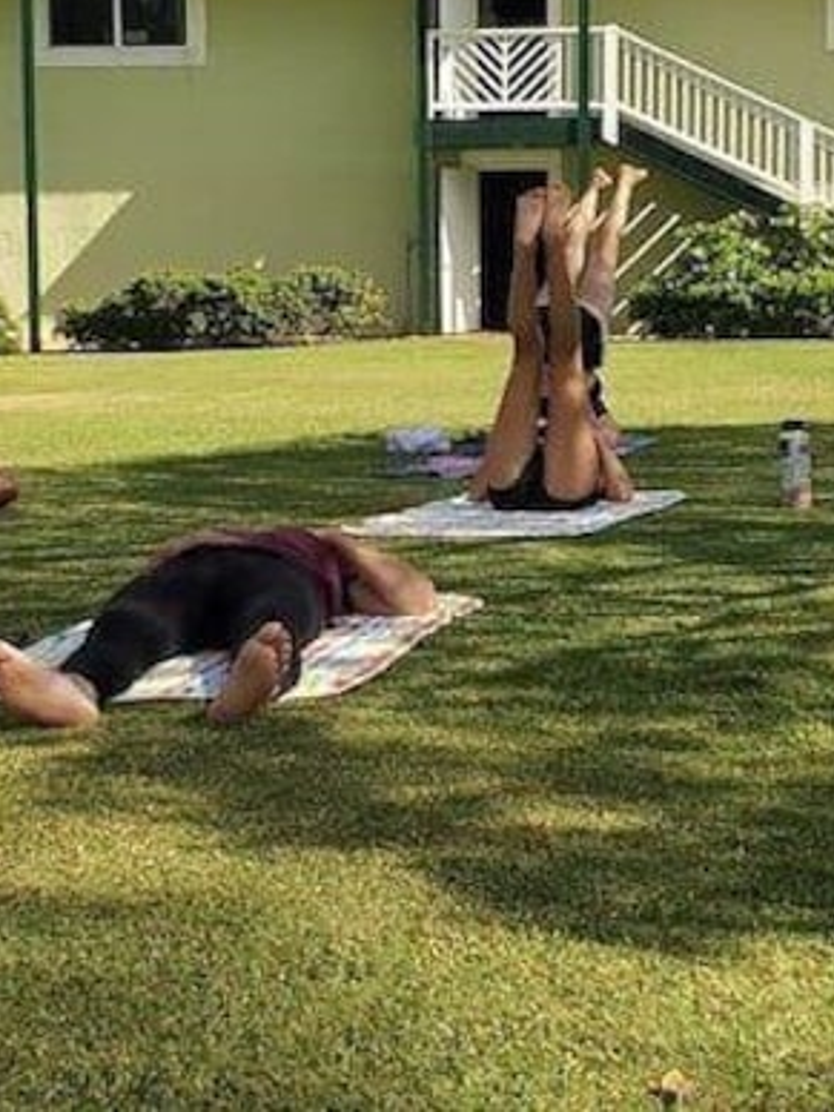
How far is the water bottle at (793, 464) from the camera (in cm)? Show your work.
Edge pixels: (796, 419), (795, 510)
Real span ~ 38.0 cm
Span in pixels = sqrt((796 - 795)**2 + (510 - 419)**2) = 91 px
Focal length ~ 2190 px
Depth = focal length * real span / span in pixels = 2190 * 38.0 / 91 = 914.5 cm
